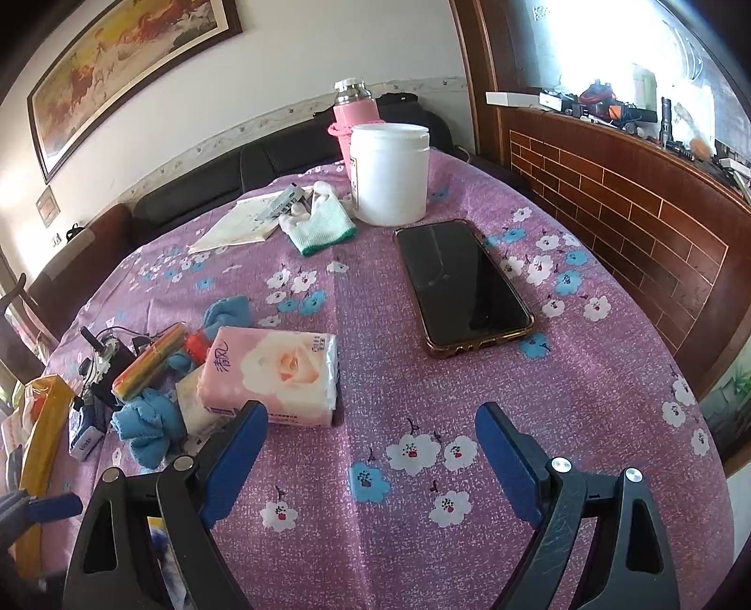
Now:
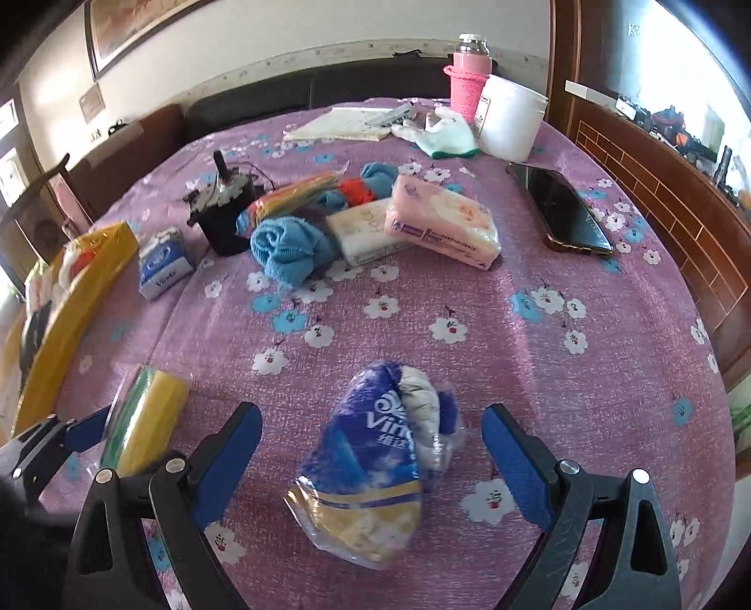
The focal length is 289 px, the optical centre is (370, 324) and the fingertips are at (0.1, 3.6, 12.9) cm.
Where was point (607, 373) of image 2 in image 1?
[501, 540]
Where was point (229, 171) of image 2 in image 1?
[103, 340]
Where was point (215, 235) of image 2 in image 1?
[109, 403]
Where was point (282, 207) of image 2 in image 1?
[131, 388]
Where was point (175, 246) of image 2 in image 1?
[87, 410]
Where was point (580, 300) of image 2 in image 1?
[469, 436]
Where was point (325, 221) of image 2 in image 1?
[176, 389]
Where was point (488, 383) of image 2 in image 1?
[317, 576]
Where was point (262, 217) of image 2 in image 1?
[121, 397]
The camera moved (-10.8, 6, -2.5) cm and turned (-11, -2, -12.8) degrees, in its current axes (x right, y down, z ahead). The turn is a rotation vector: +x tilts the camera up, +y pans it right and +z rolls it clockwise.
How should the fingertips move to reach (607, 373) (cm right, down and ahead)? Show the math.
Match in image 1: (501, 540)
Lens distortion: too large to triangulate
Depth by eye ≈ 13.5 cm
Right of the camera ≈ 14.9 cm
Down from the camera ≈ 3.1 cm
Offset = (right, down, depth) - fingertips = (14.9, 3.1, 13.5) - (0.1, 3.6, 12.9) = (14.8, -0.5, 0.6) cm
Between the fingers? no
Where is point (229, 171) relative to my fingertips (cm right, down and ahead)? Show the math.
Match in image 1: (103, 340)
Lens distortion: too large to triangulate
Depth by eye ≈ 20.1 cm
Right of the camera ≈ -12.1 cm
Down from the camera ≈ -13.0 cm
Offset = (right, down, depth) - fingertips = (-12.1, -13.0, 20.1) - (0.1, 3.6, 12.9) = (-12.2, -16.6, 7.2) cm
Between the fingers? no
